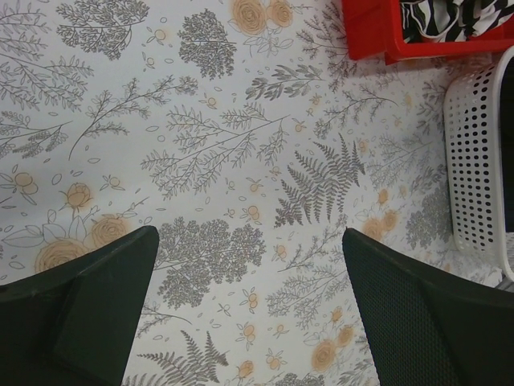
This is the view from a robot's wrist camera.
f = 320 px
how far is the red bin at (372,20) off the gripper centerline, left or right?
5.2 inches right
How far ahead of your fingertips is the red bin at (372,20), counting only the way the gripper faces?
about 11.1 inches
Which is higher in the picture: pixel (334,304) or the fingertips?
the fingertips
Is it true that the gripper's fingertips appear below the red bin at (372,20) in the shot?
yes
